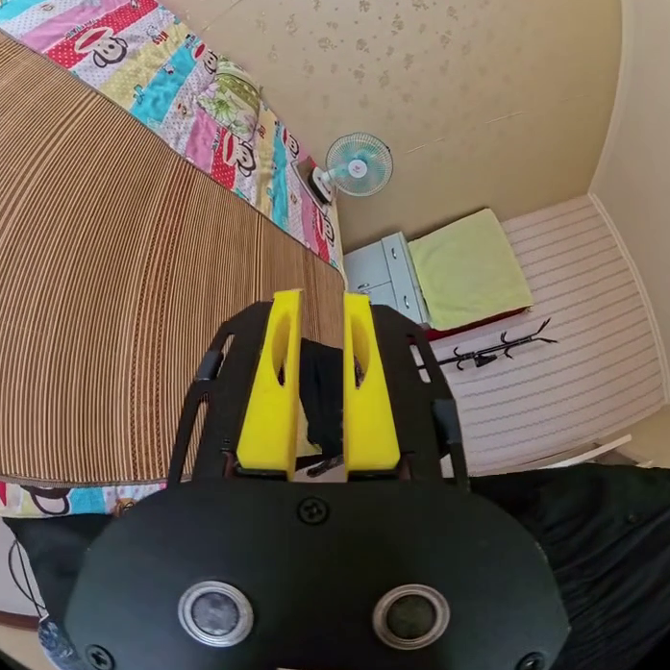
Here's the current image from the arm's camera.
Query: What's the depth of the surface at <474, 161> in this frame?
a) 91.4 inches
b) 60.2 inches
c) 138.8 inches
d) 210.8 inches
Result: b) 60.2 inches
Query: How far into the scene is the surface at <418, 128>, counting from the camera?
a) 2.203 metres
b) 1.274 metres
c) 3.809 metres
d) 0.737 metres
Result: b) 1.274 metres
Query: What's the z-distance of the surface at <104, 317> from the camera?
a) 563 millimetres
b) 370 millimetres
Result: b) 370 millimetres
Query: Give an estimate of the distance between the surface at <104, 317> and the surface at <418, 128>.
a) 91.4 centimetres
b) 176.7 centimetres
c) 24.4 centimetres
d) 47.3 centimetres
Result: b) 176.7 centimetres
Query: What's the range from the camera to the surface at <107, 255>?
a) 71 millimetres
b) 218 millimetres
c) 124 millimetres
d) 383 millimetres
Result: d) 383 millimetres
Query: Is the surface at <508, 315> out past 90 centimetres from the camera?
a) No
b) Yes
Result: b) Yes
